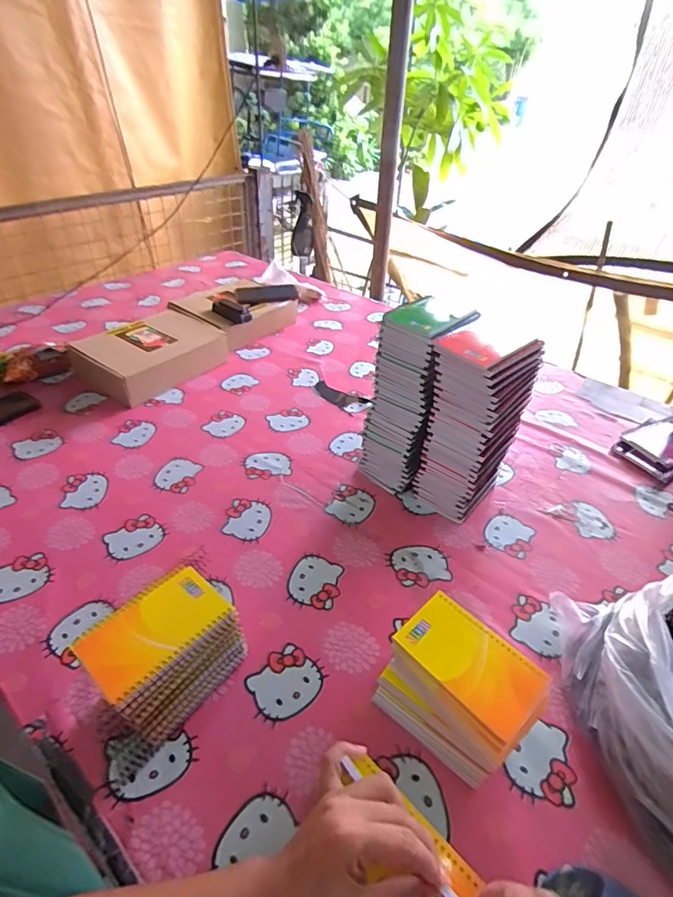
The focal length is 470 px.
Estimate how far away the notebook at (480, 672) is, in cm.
45.5
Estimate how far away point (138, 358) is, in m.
1.016
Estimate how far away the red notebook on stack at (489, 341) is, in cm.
61.4
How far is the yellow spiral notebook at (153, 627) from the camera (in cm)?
47.4
